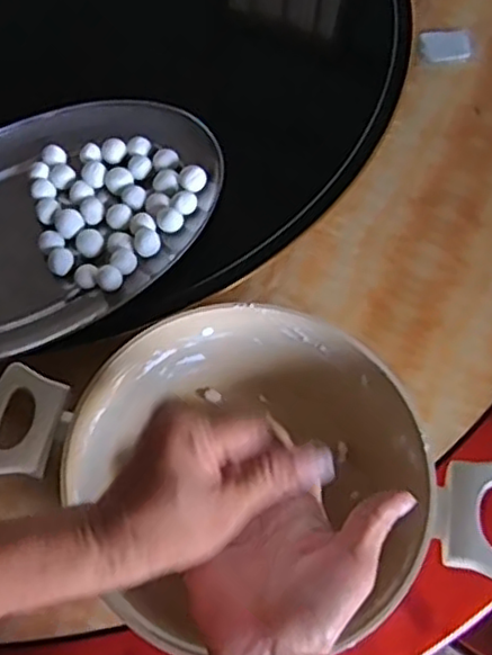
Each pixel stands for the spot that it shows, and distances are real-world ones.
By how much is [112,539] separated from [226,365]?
22.5 cm

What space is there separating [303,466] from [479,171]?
42.8 centimetres

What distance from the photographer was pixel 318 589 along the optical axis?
0.343 m

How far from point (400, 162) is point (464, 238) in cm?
9.1

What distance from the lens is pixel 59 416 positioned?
0.462 metres

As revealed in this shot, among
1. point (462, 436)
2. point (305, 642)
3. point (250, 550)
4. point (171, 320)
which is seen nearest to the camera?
point (305, 642)

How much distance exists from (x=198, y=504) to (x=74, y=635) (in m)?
0.228

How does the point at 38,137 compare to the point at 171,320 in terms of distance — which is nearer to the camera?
the point at 171,320

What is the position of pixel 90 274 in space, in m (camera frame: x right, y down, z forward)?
(-0.119, -0.041, 0.549)

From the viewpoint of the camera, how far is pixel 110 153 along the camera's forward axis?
0.599 meters

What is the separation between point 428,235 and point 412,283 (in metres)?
0.048

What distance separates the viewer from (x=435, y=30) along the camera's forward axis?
740 millimetres

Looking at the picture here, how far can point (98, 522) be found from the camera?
1.120 feet

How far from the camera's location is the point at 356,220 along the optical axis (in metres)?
0.644

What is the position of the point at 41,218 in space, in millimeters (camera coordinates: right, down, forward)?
(-165, -87, 570)

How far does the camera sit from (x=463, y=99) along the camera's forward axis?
2.303 ft

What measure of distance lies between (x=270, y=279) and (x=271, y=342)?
10.6 centimetres

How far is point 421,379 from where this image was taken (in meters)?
0.581

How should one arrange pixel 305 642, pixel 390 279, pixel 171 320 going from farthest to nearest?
pixel 390 279, pixel 171 320, pixel 305 642

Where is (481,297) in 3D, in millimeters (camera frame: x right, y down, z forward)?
(190, -25, 614)

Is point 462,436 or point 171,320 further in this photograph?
point 462,436

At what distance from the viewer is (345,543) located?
14.43 inches

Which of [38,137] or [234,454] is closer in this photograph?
[234,454]
